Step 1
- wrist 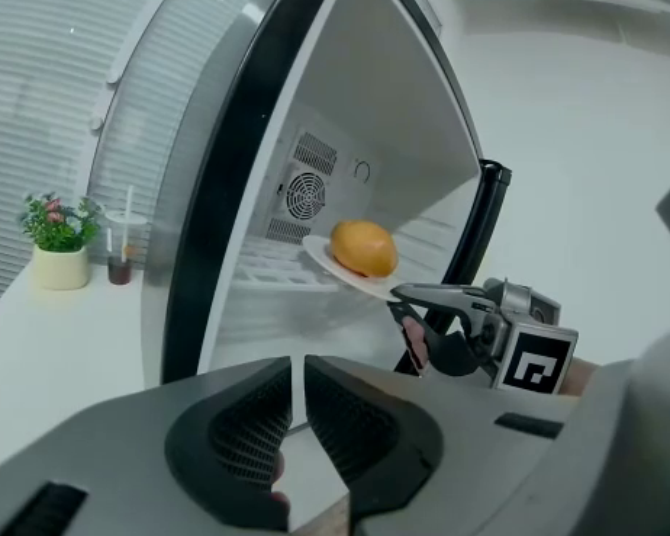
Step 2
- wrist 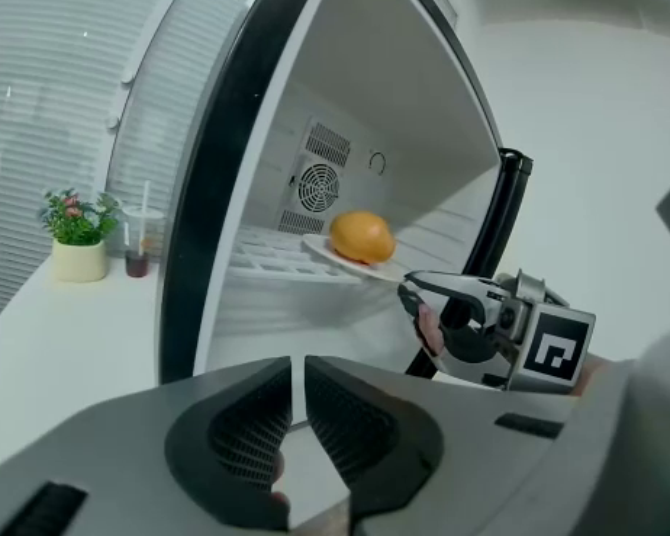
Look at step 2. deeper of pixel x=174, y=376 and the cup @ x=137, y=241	The cup @ x=137, y=241
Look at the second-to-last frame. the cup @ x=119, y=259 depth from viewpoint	34.3cm
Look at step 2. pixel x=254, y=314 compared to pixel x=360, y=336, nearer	Pixel x=254, y=314
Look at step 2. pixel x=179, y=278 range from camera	8.7cm
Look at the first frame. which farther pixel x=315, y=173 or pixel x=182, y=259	Pixel x=315, y=173
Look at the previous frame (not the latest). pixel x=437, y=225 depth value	38.5cm
